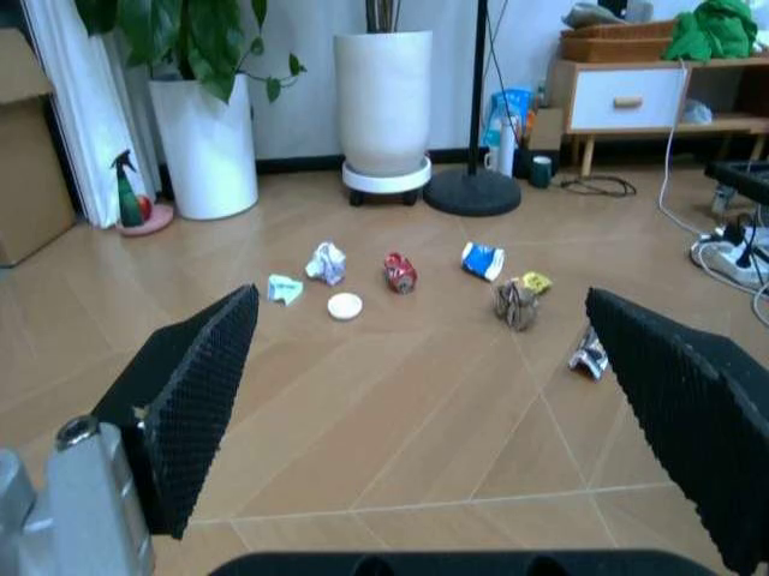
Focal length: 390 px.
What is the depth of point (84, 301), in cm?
113.8
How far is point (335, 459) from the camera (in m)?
0.709
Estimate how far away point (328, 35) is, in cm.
184.0
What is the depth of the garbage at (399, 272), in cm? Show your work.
Physical size: about 12.6 cm
Edge pixels: (393, 252), (407, 293)
Size in pixels = sqrt((407 - 393)^2 + (293 - 252)^2) = 43 px
Depth = focal length * physical size / size in pixels = 390 * 12.6 / 43 = 114.3 cm
